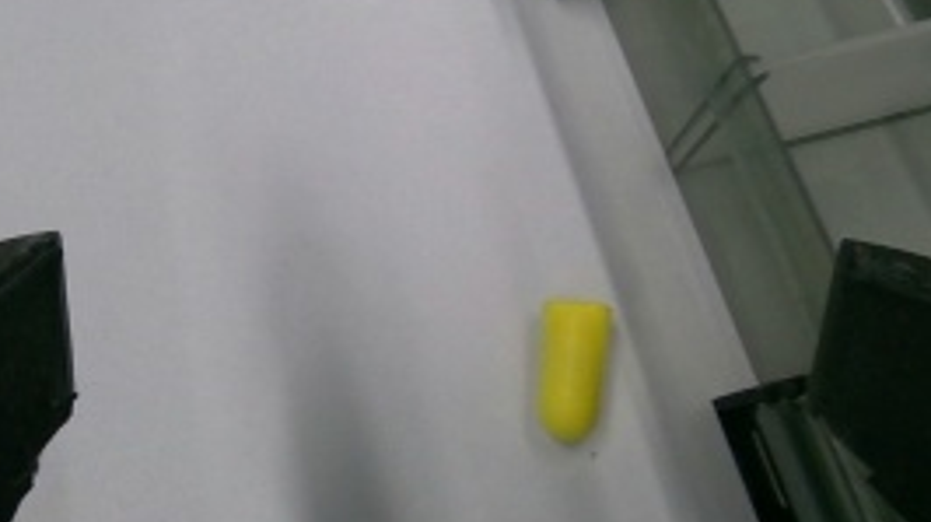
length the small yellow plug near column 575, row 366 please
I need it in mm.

roughly 25 mm

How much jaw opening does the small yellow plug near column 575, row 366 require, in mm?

roughly 13 mm

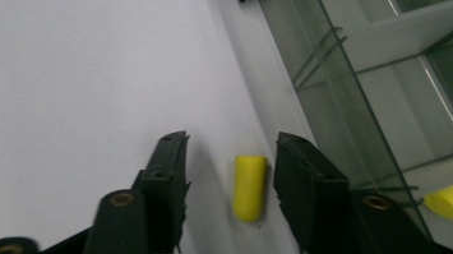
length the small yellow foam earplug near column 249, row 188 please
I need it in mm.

roughly 24 mm

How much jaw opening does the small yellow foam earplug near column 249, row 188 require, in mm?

roughly 12 mm

